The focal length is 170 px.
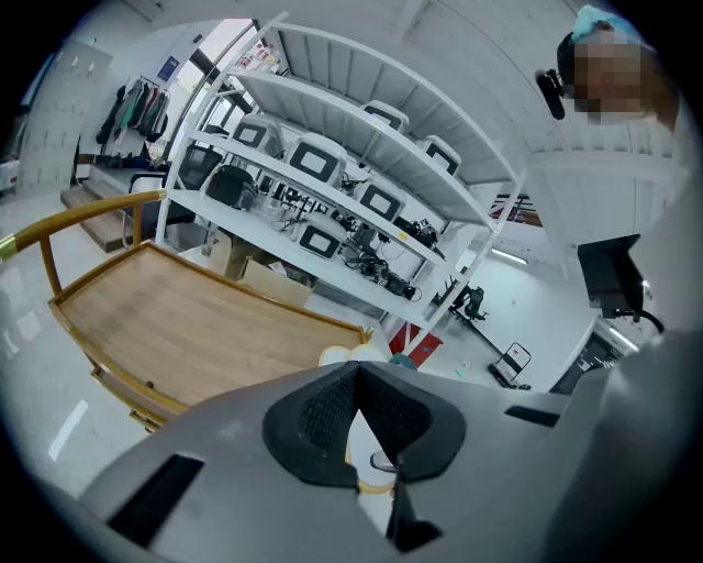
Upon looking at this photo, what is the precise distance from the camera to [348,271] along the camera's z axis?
116.1cm

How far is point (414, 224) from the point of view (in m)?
1.146

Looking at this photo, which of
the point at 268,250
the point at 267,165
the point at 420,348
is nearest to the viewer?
the point at 267,165

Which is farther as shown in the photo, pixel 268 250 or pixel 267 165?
pixel 268 250

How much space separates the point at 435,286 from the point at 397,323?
51.4 centimetres

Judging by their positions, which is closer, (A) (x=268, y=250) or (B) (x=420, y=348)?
(A) (x=268, y=250)

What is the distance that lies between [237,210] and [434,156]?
1295 mm

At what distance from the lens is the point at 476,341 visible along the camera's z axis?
359.0 centimetres

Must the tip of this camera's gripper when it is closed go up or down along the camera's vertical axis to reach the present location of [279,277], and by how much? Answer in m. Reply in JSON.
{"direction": "up", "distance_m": 0.075}

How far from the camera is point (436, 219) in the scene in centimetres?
144.5

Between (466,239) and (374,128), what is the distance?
1227 millimetres

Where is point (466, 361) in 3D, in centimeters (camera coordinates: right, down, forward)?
(191.4, 138.1, 240.8)

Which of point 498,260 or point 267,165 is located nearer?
point 267,165

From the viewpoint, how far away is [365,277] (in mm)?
1216

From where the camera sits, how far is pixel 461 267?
428.6cm

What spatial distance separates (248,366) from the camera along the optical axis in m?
0.227

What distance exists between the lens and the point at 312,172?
0.769 m

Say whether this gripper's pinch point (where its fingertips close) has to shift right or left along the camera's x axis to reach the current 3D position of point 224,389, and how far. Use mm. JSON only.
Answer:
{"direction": "left", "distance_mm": 193}

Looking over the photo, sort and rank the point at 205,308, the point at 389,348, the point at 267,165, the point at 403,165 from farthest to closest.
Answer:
the point at 389,348, the point at 403,165, the point at 267,165, the point at 205,308

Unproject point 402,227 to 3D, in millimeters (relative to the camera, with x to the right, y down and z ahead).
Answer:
(337, -389, 1135)

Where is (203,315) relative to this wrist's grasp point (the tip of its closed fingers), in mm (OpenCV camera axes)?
(-291, 10, 135)

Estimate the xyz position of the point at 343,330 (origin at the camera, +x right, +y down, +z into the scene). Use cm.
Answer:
(-3.2, 13.1, 43.4)

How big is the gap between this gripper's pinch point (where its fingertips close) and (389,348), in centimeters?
150.1

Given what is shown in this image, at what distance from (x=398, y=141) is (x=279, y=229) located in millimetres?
902

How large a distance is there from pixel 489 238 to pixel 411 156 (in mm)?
731

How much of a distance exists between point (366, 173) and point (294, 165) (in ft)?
2.594

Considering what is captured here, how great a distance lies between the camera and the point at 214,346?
0.709 feet
